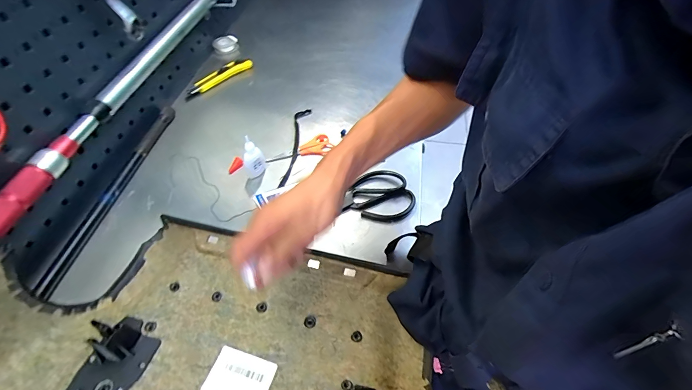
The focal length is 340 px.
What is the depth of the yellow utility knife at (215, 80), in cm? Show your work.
Edges: (185, 97), (252, 61)
True size across the view ~ 18.1 cm
Size in pixels = sqrt((252 - 185)**2 + (97 - 61)**2) = 76 px
Distance from the camera = focal length * true size / size in pixels = 340 * 18.1 / 76 = 81.0 cm
